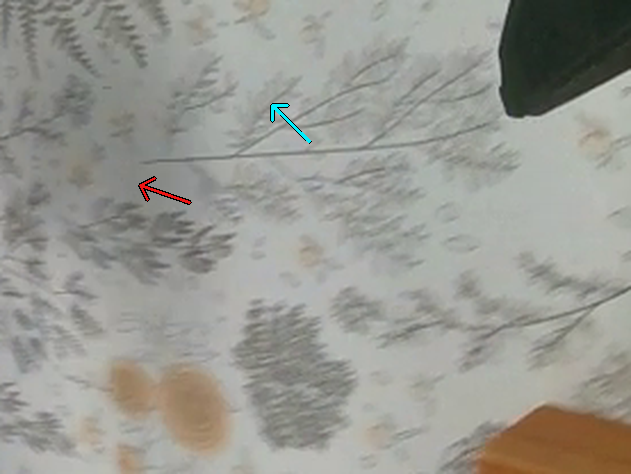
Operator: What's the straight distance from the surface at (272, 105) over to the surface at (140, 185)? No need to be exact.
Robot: The vector from the surface at (272, 105) to the surface at (140, 185) has a length of 0.08m.
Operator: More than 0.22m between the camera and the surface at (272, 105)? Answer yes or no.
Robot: Yes
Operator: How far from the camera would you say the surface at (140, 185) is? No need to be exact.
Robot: Measured from the camera, the surface at (140, 185) is 0.42m away.
